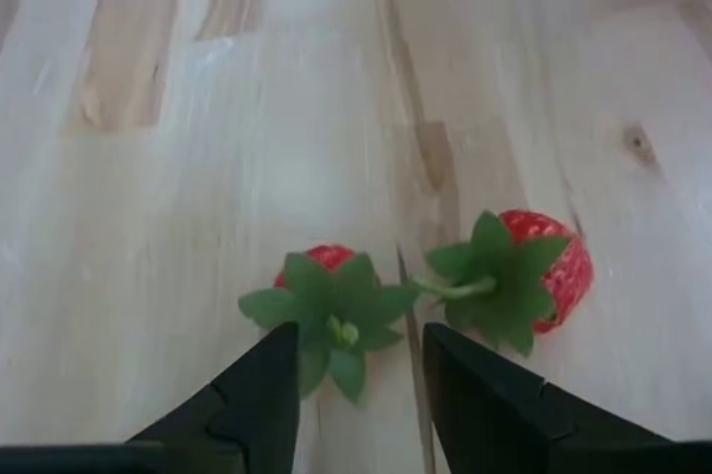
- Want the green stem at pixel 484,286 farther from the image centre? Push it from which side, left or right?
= left
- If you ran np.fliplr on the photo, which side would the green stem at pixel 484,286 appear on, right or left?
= left
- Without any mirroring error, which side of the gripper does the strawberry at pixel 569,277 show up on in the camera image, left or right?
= right
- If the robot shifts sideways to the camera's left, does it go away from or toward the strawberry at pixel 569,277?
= away from
